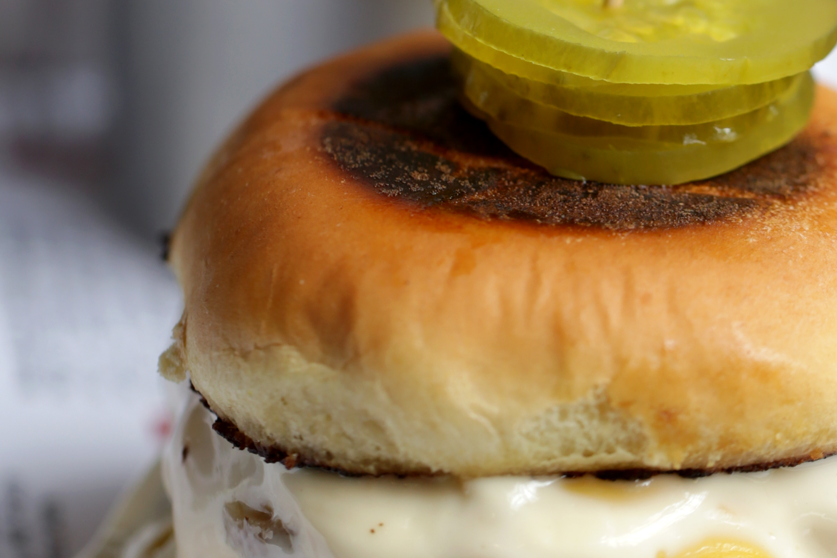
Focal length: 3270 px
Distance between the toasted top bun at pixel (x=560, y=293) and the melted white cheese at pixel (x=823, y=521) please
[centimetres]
4.5 centimeters
